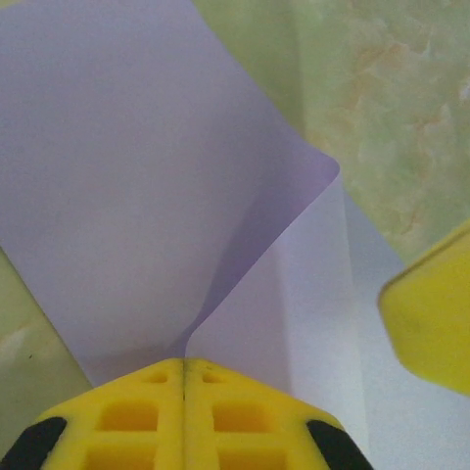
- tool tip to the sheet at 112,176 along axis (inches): 1.4
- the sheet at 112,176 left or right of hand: left
